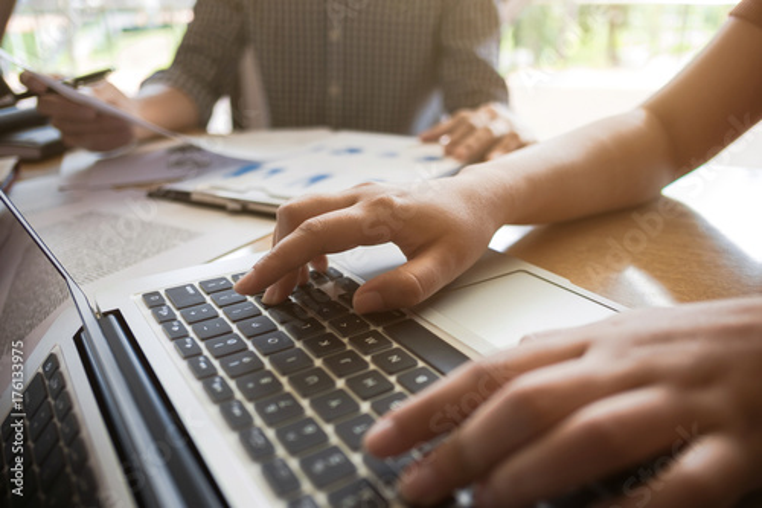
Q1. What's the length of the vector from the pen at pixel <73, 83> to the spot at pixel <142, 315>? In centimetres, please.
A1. roughly 44.9 centimetres

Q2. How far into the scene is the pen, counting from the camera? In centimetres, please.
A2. roughly 83.4 centimetres

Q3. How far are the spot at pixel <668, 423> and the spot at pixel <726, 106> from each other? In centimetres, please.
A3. roughly 40.3 centimetres

